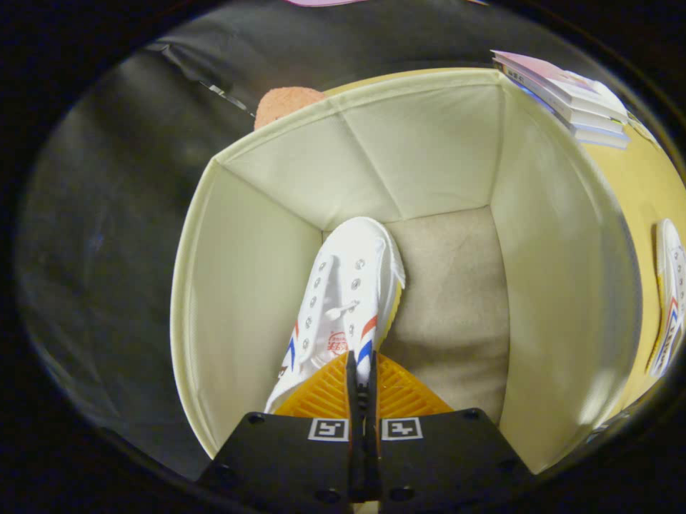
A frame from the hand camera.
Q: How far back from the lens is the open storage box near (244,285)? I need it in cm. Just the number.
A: 15.2
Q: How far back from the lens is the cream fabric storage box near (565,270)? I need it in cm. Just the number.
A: 6.9
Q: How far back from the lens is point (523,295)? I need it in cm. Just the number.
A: 13.0
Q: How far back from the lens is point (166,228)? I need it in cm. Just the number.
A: 38.8
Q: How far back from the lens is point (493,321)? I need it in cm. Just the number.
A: 17.4
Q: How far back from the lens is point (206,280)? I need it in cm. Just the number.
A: 12.4
